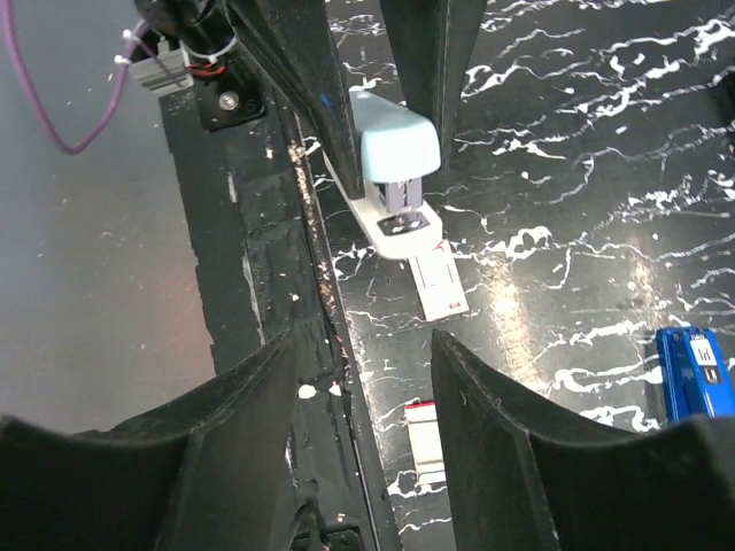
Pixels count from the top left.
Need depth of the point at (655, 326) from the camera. 391 mm.
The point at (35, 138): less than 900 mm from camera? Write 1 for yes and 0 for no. 1
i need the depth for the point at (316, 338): 435 mm.
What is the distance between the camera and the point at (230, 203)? 456 mm.
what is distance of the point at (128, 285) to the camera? 465 mm.
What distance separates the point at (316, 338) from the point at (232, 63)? 292 mm.
